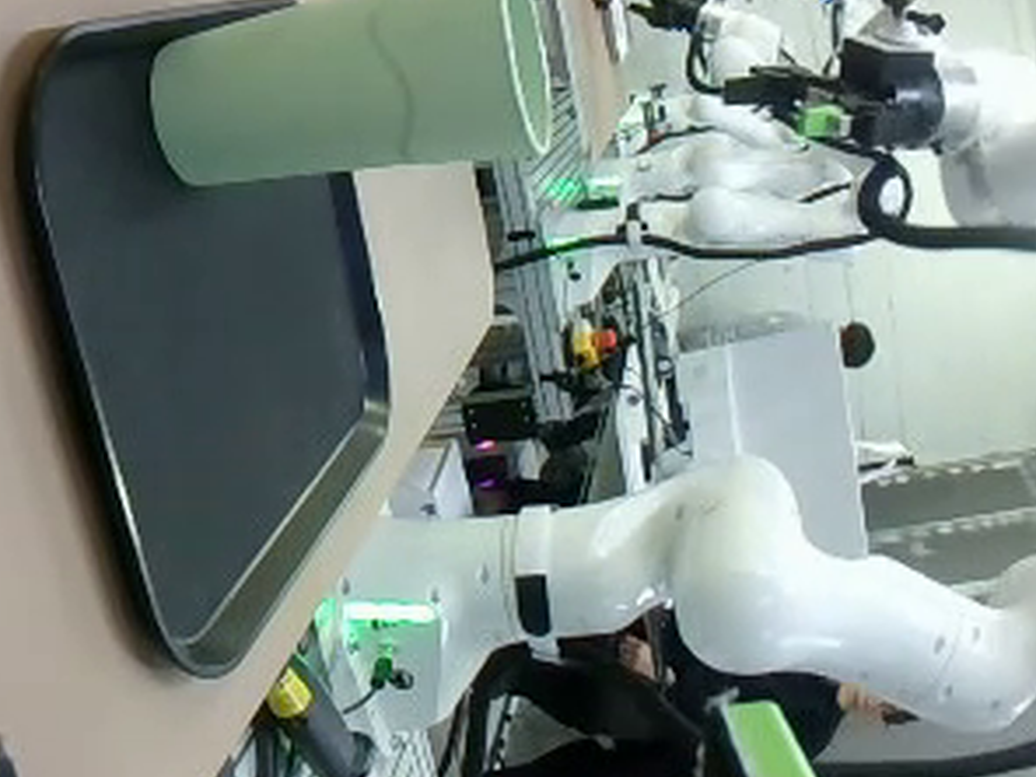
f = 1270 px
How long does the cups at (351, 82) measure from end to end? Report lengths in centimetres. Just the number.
16.8
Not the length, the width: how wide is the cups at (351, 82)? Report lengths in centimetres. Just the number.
7.0
